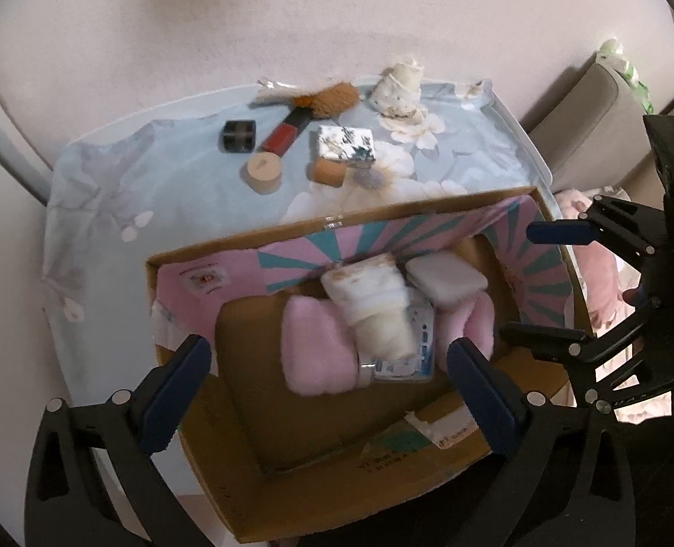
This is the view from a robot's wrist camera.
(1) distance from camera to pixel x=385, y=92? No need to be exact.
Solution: 30 cm
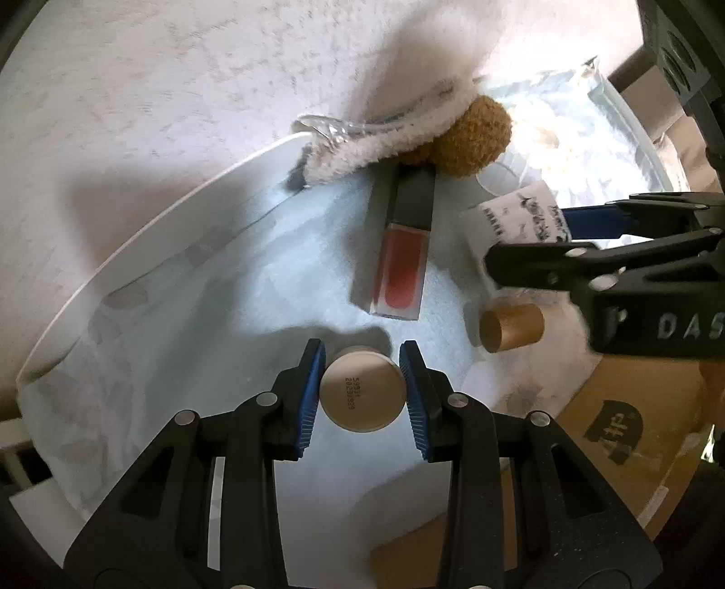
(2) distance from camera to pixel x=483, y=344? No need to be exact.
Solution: 15 cm
